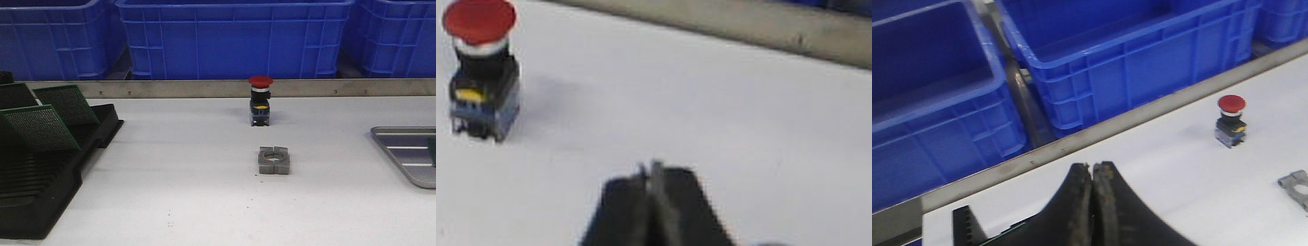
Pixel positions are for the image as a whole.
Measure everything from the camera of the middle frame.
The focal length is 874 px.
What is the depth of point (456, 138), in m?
0.49
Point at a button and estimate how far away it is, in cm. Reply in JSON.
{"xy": [479, 64], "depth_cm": 46.4}
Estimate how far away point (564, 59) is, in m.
0.55
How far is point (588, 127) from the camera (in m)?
0.51
